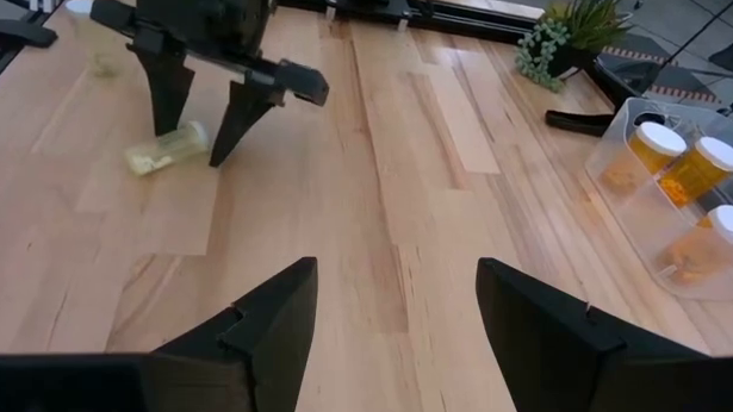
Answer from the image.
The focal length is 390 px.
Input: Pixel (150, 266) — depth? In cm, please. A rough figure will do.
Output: 26 cm
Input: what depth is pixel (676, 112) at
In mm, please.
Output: 415 mm
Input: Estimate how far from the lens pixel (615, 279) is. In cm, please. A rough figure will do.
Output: 34 cm
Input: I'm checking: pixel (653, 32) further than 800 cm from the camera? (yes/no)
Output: no
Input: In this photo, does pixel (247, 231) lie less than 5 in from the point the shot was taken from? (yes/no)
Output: no
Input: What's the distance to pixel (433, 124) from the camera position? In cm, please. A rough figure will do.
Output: 43 cm
